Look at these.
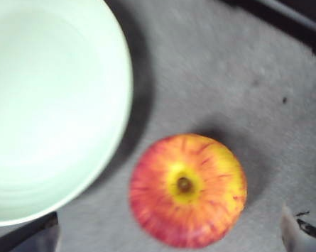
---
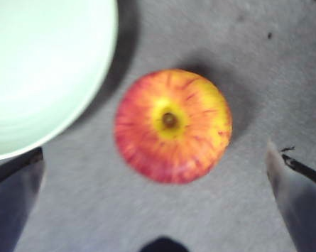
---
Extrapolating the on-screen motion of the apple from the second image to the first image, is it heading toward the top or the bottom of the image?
the bottom
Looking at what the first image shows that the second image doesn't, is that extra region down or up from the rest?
up
